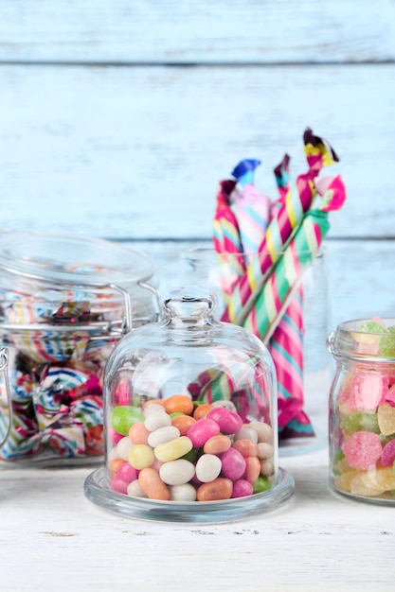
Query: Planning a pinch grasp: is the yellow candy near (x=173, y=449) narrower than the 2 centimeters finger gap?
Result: Yes
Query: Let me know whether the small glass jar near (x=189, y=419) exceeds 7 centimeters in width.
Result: Yes
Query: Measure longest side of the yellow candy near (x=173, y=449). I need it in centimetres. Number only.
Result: 2.0
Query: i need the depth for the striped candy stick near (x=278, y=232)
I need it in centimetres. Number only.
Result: 77.9
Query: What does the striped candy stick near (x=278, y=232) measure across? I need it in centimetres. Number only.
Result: 1.4
